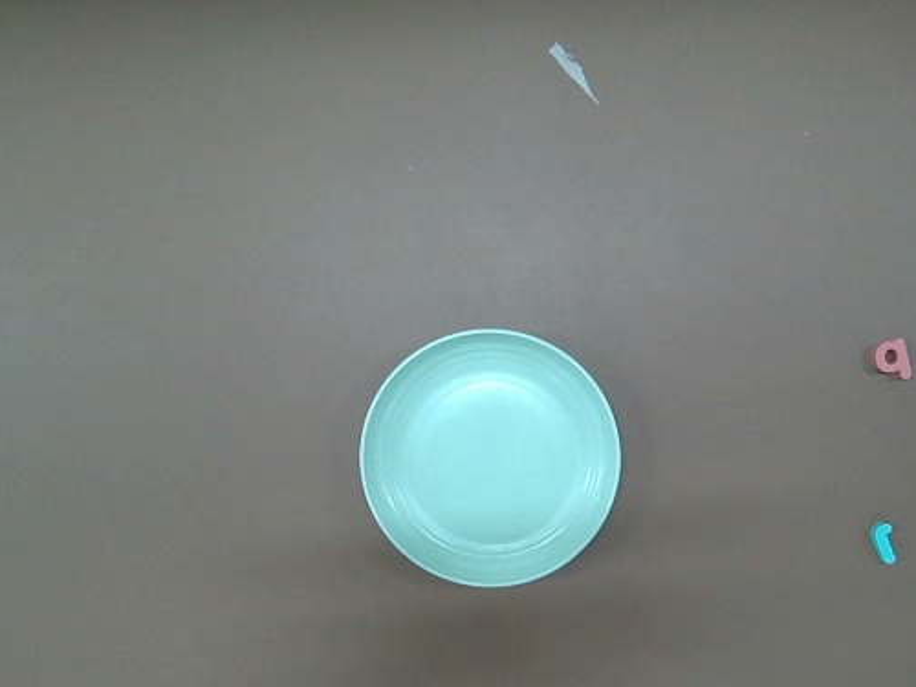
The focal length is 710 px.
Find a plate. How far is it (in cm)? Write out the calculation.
Position in the image: (490, 460)
Edge pixels: (359, 458), (620, 458)
Apparent size = 620 - 359 = 261 px
Actual size ~ 19.7 cm
Distance = focal length * actual size / apparent size = 710 * 19.7 / 261 = 53.6 cm
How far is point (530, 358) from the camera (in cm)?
53.7
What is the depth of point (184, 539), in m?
0.57
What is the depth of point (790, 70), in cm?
52.9
